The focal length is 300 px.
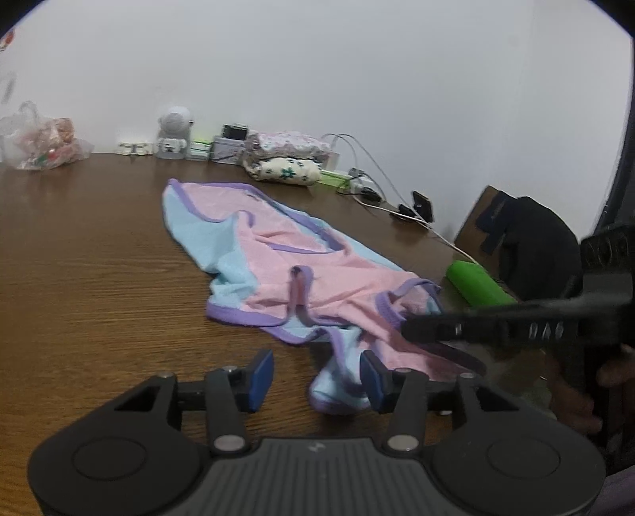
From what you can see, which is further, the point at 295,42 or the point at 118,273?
the point at 295,42

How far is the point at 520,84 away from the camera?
0.920 meters

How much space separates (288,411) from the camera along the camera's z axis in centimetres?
16.0

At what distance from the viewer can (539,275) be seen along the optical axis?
2.267 feet

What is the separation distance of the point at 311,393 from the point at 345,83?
2.804 feet

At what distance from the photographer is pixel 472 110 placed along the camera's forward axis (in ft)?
3.036

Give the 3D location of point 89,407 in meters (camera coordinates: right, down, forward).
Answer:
(-0.122, 0.065, 0.112)

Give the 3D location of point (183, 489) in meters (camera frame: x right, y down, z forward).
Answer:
(-0.026, 0.039, 0.043)

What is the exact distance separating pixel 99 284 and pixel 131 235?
0.302 feet

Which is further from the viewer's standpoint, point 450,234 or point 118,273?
point 450,234

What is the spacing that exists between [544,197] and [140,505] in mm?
1425

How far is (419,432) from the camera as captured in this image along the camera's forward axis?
64 mm

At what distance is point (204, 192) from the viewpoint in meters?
0.421

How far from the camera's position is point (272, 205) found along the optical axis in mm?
444

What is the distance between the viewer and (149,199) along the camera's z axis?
35.3cm

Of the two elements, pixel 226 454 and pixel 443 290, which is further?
pixel 443 290

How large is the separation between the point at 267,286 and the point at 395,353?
11.1cm

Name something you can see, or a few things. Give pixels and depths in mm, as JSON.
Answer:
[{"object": "shirt", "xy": [278, 254], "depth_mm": 273}, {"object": "dark chair", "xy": [532, 242], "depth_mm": 722}, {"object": "green roll", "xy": [478, 285], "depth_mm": 365}, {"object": "bench", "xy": [87, 278], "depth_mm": 190}]
